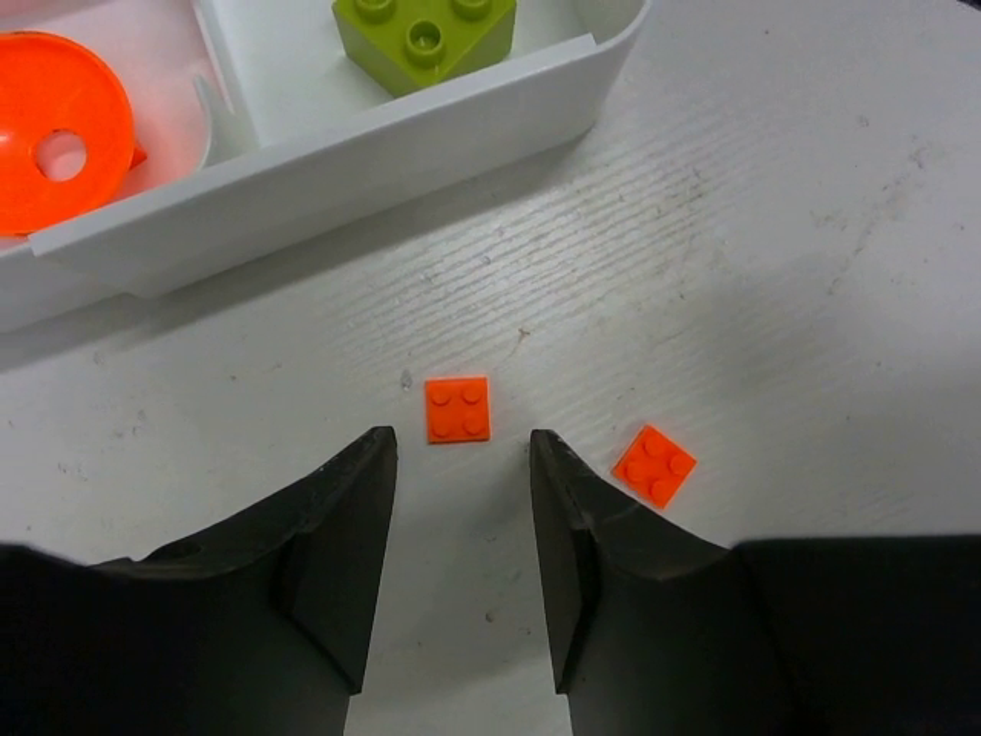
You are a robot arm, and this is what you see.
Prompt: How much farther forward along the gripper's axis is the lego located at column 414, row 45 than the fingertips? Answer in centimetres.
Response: 6.7

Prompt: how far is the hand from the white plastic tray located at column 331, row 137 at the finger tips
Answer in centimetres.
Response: 7.6

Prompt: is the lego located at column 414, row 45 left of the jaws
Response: Yes

